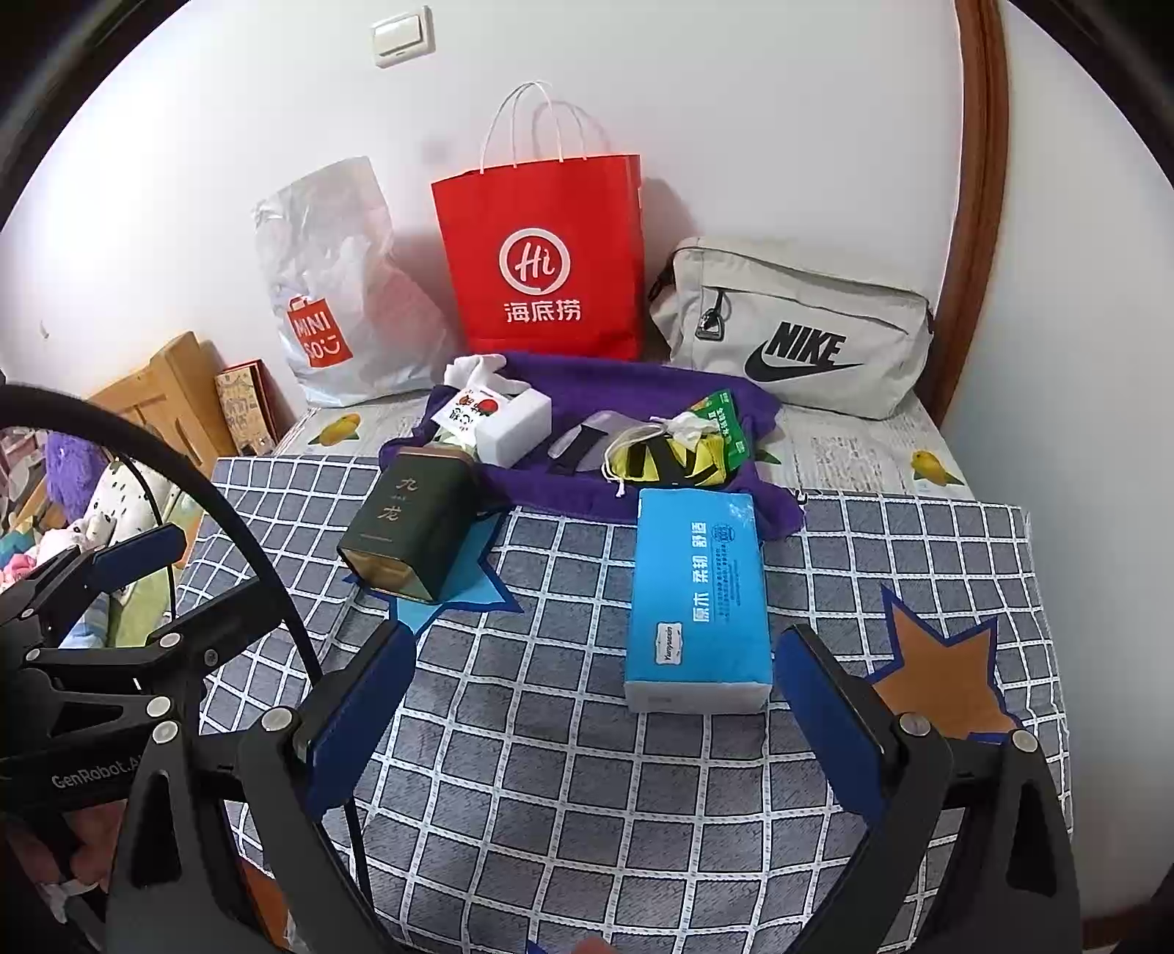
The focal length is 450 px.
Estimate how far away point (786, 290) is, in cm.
44.1
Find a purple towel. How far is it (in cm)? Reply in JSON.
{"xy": [580, 385], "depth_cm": 53.4}
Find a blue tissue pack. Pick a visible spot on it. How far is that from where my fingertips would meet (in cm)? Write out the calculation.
Where the fingertips would meet: at (599, 623), depth ≈ 12.9 cm
Blue tissue pack: at (698, 634), depth ≈ 25.2 cm
Ahead = object depth - fingertip depth = 25.2 - 12.9 = 12.3 cm
Right of the fingertips ≈ 5.9 cm
Down from the fingertips ≈ 4.3 cm
Distance = √(ahead² + right² + down²) = √(12.3² + 5.9² + 4.3²) = 14.3 cm
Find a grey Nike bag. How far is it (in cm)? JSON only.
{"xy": [821, 329], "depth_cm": 44.2}
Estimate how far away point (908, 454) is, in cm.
44.0
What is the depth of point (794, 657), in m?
0.097
